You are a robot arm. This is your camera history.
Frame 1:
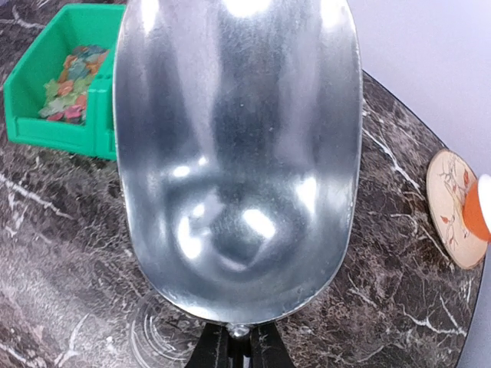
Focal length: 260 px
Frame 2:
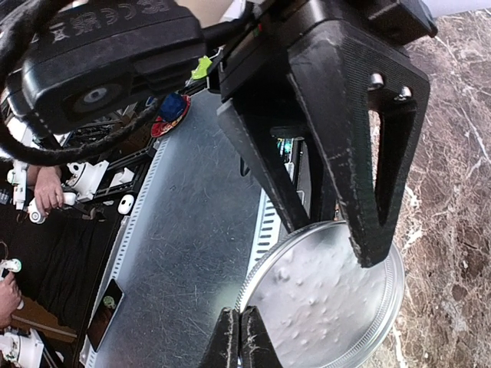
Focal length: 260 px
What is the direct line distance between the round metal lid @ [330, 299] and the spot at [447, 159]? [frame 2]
26 centimeters

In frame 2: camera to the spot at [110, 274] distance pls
53 centimeters

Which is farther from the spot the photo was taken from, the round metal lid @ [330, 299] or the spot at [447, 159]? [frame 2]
the spot at [447, 159]

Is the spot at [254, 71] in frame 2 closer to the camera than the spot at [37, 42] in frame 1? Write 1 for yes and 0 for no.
1

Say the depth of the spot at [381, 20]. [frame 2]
6 centimeters

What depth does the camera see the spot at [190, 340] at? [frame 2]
32 centimeters

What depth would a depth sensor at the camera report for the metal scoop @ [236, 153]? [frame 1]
8 centimeters

